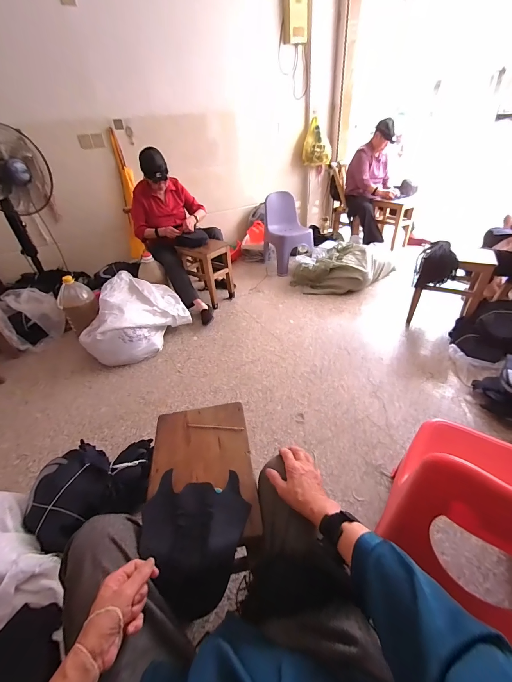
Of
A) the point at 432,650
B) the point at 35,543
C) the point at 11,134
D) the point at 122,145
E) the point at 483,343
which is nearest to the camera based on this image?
the point at 432,650

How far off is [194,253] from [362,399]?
1.28 metres

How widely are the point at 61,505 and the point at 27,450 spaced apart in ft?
1.79

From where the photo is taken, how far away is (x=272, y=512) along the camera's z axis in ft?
1.77

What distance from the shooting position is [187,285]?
6.317 ft

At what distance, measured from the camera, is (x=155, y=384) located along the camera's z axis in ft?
4.78

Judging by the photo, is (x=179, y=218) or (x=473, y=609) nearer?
(x=473, y=609)

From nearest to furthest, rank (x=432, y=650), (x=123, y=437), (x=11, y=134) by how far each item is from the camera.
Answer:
(x=432, y=650)
(x=123, y=437)
(x=11, y=134)

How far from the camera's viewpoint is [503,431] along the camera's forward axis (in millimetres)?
1104

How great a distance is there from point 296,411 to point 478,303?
1.11 m

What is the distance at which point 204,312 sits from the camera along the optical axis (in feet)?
6.04

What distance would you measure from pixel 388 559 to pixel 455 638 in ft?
0.32

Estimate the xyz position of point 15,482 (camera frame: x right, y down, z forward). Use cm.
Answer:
(-93.2, 54.8, 111.1)

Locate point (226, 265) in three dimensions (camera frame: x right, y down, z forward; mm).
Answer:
(-202, -515, 1966)

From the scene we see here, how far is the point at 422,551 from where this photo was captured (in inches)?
21.18

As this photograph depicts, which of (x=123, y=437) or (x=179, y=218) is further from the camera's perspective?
(x=179, y=218)

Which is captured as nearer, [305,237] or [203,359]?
[203,359]

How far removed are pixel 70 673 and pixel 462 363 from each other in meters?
1.61

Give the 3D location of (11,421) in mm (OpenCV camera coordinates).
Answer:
(-1109, 367, 1306)

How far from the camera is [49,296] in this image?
1.70 m

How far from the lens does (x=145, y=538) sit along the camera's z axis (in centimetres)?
54.2

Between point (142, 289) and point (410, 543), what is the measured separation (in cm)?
165.3

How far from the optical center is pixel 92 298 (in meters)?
1.71
